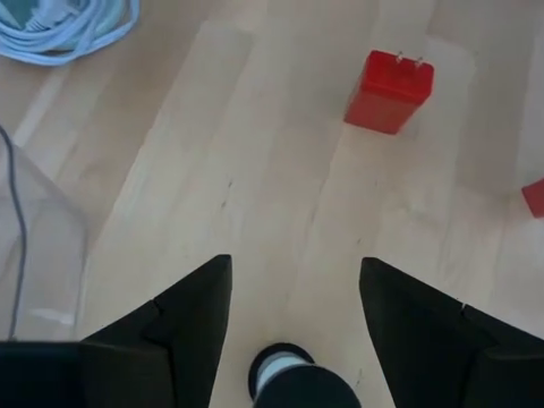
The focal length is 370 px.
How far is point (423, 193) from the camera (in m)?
0.282
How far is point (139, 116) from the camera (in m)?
0.285
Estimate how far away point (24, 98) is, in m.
0.282
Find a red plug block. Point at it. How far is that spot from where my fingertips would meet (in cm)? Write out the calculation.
Where the fingertips would meet: at (294, 272), depth ≈ 11.0 cm
Red plug block: at (391, 92), depth ≈ 24.5 cm
Ahead = object depth - fingertip depth = 24.5 - 11.0 = 13.5 cm
Right of the fingertips ≈ 7.7 cm
Down from the fingertips ≈ -9.6 cm
Distance = √(ahead² + right² + down²) = √(13.5² + 7.7² + (-9.6)²) = 18.3 cm
